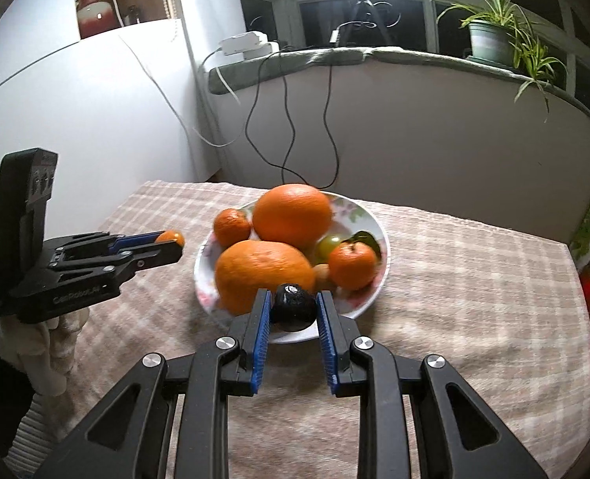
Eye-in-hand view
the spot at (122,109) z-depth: 378 millimeters
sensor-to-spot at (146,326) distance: 205 millimeters
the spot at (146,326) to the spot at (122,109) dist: 475 millimeters
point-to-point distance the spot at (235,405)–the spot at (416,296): 175 millimeters
